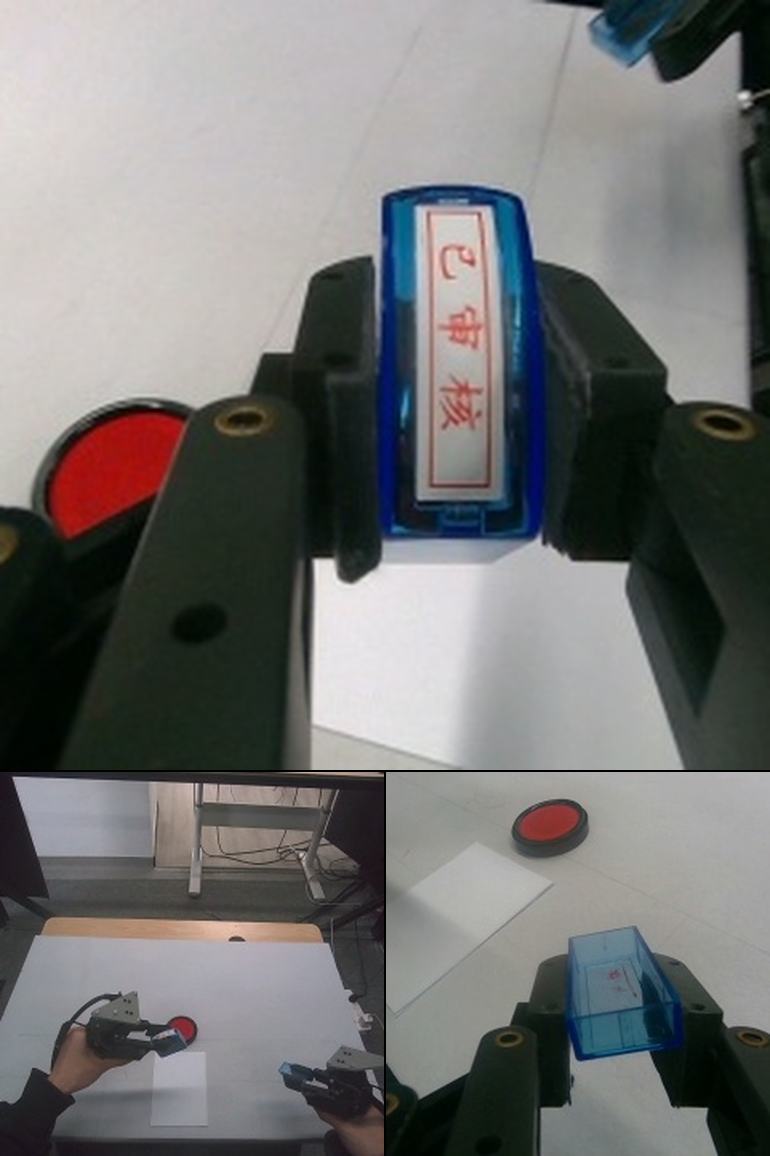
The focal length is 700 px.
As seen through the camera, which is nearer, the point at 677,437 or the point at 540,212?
the point at 677,437

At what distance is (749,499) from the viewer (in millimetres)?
67

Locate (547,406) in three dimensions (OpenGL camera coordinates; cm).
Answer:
(2.3, -0.3, -9.7)

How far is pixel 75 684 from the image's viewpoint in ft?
0.216

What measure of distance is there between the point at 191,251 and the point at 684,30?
22.0 cm

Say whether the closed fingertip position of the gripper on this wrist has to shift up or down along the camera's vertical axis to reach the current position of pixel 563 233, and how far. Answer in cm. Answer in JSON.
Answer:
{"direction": "up", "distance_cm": 6.9}

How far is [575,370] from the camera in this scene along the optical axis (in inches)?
3.44

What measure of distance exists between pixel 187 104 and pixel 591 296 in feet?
1.123

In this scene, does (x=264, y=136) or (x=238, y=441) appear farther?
(x=264, y=136)

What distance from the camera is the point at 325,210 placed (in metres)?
0.339

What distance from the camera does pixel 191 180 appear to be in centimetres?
34.8

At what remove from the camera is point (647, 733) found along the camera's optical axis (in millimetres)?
212

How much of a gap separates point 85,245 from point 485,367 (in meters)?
0.276

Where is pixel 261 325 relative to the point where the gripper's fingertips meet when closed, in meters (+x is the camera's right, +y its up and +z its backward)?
(-0.059, 0.021, -0.190)

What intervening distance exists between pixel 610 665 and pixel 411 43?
0.366 m

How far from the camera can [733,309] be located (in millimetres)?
313

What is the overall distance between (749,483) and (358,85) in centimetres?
38.0

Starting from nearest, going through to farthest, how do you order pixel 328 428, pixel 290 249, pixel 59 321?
1. pixel 328 428
2. pixel 59 321
3. pixel 290 249

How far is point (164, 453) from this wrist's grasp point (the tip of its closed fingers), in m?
0.167

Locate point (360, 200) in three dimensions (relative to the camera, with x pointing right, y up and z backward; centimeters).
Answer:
(-1.2, 9.1, -34.4)

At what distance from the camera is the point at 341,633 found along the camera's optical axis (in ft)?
0.744

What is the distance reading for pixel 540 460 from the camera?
9.8 centimetres

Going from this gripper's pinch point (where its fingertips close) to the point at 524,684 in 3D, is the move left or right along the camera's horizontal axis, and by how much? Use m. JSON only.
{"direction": "right", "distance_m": 0.038}

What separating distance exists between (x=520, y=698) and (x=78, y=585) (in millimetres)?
181

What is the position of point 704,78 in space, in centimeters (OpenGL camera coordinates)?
(19.3, 18.5, -41.5)

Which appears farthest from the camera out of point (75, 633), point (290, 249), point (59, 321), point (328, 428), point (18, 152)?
point (18, 152)

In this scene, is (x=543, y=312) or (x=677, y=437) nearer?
(x=677, y=437)
